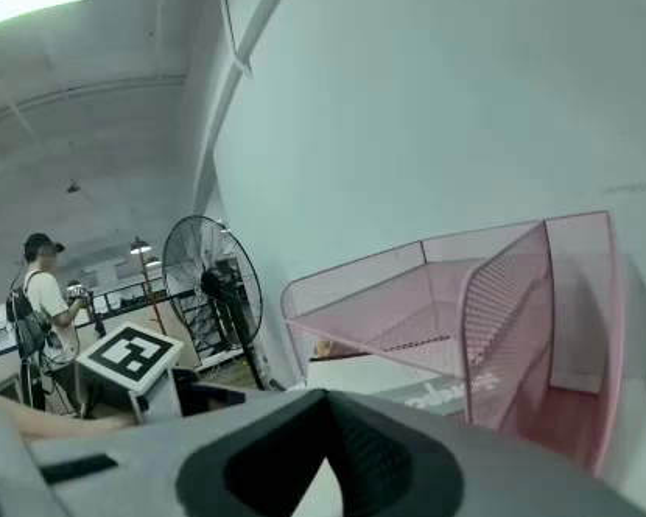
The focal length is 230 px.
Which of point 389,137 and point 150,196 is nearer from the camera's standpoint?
point 389,137

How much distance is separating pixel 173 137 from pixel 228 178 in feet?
7.938

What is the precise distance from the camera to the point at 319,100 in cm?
64.7

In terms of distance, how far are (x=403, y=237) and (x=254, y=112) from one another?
3.155 ft

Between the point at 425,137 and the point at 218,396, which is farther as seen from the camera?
the point at 425,137

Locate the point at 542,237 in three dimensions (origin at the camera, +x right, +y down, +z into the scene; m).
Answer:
(0.270, -0.032, 0.225)

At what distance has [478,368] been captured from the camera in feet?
0.331

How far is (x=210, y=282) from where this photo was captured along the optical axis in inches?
48.98

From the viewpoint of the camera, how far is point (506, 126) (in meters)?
0.299

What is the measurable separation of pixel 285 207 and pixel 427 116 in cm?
67.8

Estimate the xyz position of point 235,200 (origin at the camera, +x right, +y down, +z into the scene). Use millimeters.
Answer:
(-585, -396, 1527)

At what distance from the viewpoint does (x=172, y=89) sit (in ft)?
7.150

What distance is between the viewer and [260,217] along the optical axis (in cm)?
122.6

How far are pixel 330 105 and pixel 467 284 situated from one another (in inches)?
27.05

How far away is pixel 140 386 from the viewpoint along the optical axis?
0.394ft

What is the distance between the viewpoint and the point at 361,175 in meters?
0.591

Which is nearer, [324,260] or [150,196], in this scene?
[324,260]

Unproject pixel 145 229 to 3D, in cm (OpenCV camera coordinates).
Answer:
(-354.3, -62.9, 411.8)

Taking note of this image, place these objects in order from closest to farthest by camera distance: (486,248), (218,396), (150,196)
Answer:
(218,396) < (486,248) < (150,196)

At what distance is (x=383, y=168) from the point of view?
0.530 meters

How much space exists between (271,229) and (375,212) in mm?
686

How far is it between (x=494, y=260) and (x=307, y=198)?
753mm

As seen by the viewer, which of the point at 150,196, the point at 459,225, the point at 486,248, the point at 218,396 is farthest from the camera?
the point at 150,196
